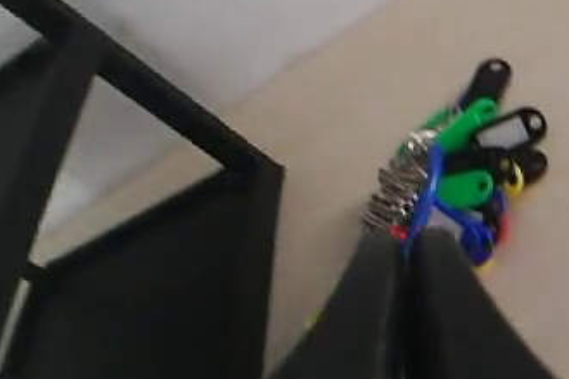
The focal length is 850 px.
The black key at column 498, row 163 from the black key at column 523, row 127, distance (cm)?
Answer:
2.9 cm.
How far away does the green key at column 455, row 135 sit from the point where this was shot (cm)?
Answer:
48.5 cm.
